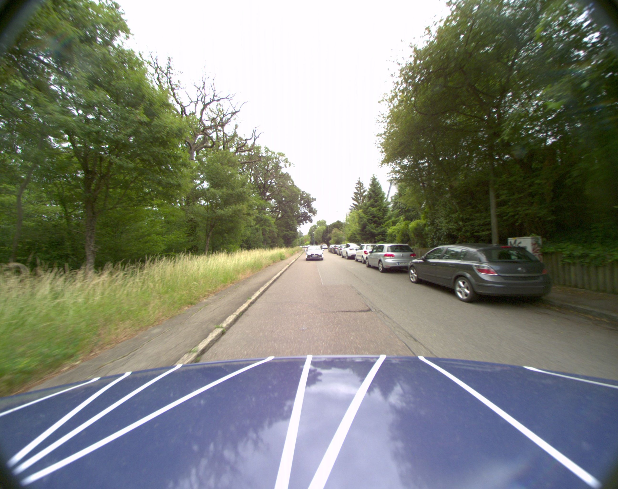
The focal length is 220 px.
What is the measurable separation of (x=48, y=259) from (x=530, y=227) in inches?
650

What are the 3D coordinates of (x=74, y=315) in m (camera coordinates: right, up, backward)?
(-4.27, -1.24, -3.94)

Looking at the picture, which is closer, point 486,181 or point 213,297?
point 213,297

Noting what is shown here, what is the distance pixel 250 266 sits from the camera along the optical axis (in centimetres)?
1201

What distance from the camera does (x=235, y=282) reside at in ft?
29.9

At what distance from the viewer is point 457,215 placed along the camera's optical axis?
32.7ft

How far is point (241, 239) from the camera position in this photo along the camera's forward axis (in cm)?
2561

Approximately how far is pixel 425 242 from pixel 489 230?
5.74 m

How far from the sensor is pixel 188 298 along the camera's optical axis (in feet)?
19.2

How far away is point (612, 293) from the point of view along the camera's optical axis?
505cm

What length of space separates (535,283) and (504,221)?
17.7 feet

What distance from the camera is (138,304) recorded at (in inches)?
193

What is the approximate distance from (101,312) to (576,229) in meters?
13.8

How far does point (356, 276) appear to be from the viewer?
10473 millimetres

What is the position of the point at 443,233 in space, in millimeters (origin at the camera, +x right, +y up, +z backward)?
(7036, 721, -11449)

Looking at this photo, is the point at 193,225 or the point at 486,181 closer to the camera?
the point at 486,181

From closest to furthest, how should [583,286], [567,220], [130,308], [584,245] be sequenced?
[130,308]
[583,286]
[584,245]
[567,220]

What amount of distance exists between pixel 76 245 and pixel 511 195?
1639 cm

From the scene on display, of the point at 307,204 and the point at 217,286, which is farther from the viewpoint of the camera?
the point at 307,204

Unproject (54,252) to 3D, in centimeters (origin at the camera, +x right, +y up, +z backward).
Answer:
(-867, -21, -737)

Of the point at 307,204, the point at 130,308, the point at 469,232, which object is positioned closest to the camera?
the point at 130,308

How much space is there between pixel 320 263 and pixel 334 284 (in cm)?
940

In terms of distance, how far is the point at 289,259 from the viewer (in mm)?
22351
